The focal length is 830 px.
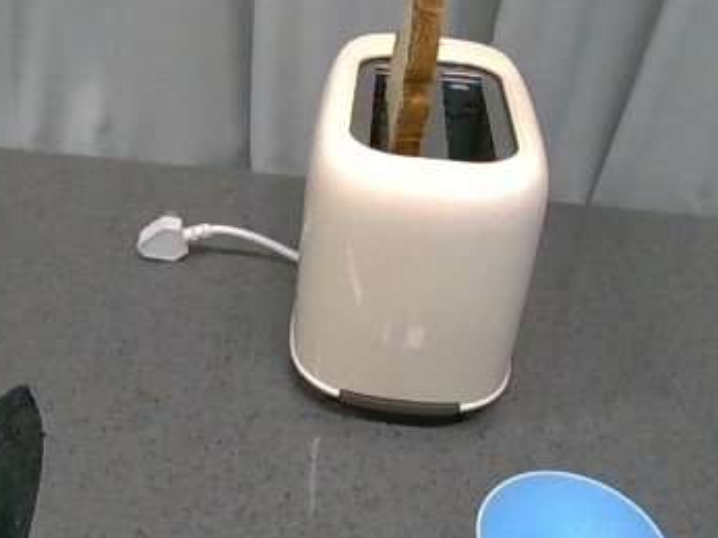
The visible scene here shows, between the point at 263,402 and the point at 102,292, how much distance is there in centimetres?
15.9

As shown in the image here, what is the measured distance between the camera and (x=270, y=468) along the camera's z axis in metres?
0.455

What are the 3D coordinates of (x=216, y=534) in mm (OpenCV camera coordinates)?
(-73, 135, 415)

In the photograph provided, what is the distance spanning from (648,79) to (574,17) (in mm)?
79

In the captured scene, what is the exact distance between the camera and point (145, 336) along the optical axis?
21.18 inches

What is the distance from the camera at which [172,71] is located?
2.304 feet

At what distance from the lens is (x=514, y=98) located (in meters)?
0.510

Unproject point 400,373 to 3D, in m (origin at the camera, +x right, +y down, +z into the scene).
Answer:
(0.022, 0.059, 0.468)

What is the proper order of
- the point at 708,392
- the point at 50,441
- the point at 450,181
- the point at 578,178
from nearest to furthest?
the point at 450,181 < the point at 50,441 < the point at 708,392 < the point at 578,178

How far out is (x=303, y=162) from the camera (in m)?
0.736

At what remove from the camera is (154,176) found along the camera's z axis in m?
0.720

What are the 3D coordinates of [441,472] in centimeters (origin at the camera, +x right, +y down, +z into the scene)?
(4.6, 11.4, 46.8)

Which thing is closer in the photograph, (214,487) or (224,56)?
(214,487)

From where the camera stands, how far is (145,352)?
1.720ft

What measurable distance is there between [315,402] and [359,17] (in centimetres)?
32.2

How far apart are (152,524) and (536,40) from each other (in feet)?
1.520

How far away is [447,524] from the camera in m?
0.438

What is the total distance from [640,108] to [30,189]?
0.511 metres

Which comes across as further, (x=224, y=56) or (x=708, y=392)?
(x=224, y=56)

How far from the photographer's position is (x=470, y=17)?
2.192 feet

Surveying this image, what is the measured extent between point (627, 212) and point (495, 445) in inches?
13.28

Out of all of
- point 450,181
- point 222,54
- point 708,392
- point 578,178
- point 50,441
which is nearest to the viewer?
point 450,181

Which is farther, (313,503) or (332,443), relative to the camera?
(332,443)
